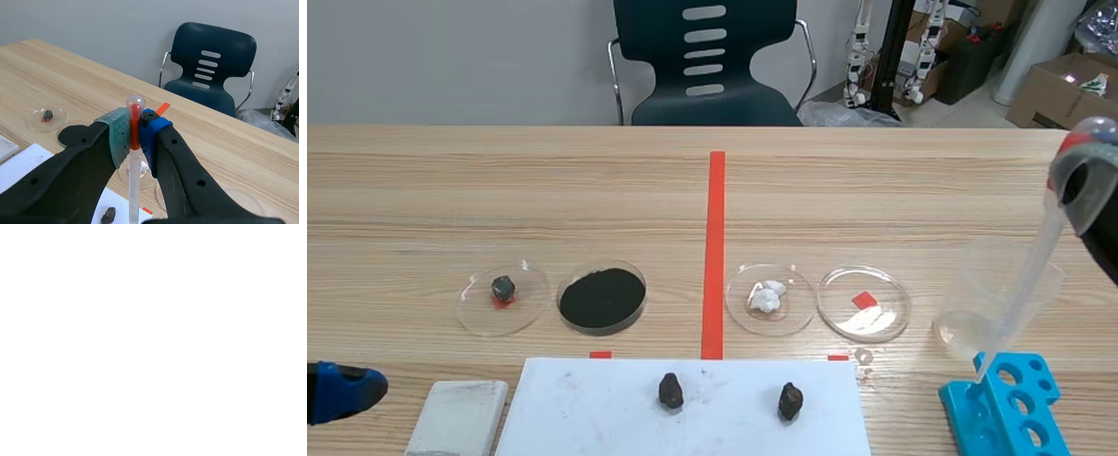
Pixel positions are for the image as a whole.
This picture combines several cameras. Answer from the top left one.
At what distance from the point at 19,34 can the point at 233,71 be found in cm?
119.0

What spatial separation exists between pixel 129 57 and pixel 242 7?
72.0 centimetres

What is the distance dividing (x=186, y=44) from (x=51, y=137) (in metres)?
0.900

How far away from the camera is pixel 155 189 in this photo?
0.417 m

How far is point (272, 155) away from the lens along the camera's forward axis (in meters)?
0.528

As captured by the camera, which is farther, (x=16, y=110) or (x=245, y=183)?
(x=16, y=110)

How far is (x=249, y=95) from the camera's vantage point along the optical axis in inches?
44.84

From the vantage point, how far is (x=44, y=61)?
2.464 feet

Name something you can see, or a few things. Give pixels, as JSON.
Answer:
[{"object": "pipette", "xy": [134, 162]}]

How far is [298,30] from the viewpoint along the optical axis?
4.313 ft

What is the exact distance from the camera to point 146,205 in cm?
39.1

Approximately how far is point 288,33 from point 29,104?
152.0 centimetres

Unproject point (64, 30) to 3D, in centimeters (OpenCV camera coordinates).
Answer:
(-46.5, -44.5, 115.1)

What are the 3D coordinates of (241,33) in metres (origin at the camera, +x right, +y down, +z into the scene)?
(0.489, -0.418, 1.091)

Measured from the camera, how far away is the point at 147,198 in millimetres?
402

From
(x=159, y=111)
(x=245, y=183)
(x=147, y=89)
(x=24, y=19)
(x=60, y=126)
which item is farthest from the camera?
(x=24, y=19)

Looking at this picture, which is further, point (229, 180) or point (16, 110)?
point (16, 110)

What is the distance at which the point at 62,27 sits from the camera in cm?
113.8
